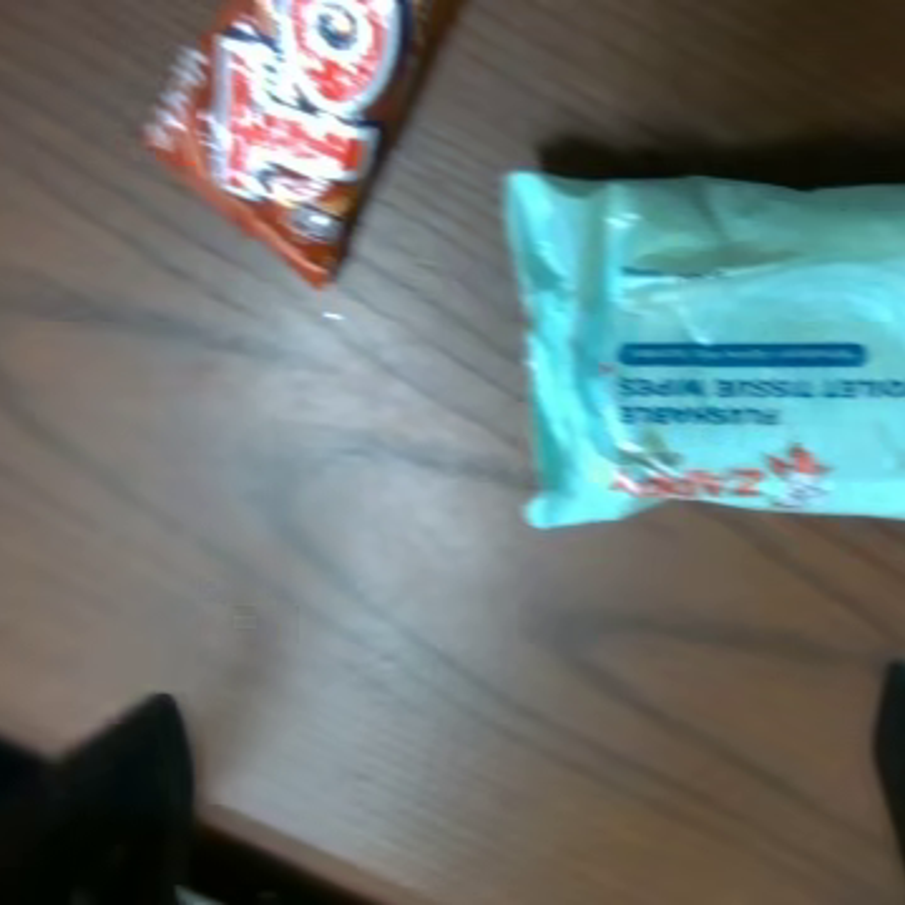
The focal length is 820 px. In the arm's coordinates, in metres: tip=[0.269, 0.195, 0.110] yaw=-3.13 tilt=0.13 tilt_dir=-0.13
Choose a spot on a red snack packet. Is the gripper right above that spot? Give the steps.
Red snack packet: pixel (285, 99)
Spot straight below the gripper: (566, 435)
Offset right in the picture ≈ -0.059 m
Offset up in the picture ≈ 0.070 m
Picture right, in the arm's axes = (cos(yaw), sin(yaw)) = (cos(-3.13), sin(-3.13)) = (-1.000, -0.012)
Picture up, in the arm's axes = (-sin(yaw), cos(yaw)) = (0.012, -1.000)
Move = offset right · picture right + offset up · picture up = -0.059 · (-1.000, -0.012) + 0.070 · (0.012, -1.000) = (0.060, -0.069) m
New position = tip + move = (0.269, 0.195) + (0.060, -0.069) = (0.329, 0.126) m
Length of the move = √(0.060² + (-0.069)²) = 0.091 m
Lined up (within 0.02 m)? 0.091 ≥ 0.02, so no
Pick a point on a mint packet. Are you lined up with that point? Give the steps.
Mint packet: pixel (833, 350)
Spot straight below the gripper: (566, 435)
Offset right in the picture ≈ 0.053 m
Offset up in the picture ≈ 0.023 m
Picture right, in the arm's axes = (cos(yaw), sin(yaw)) = (cos(-3.13), sin(-3.13)) = (-1.000, -0.012)
Picture up, in the arm's axes = (-sin(yaw), cos(yaw)) = (0.012, -1.000)
Move = offset right · picture right + offset up · picture up = 0.053 · (-1.000, -0.012) + 0.023 · (0.012, -1.000) = (-0.053, -0.024) m
New position = tip + move = (0.269, 0.195) + (-0.053, -0.024) = (0.216, 0.171) m
Length of the move = √((-0.053)² + (-0.024)²) = 0.058 m
Lined up (within 0.02 m)? 0.058 ≥ 0.02, so no
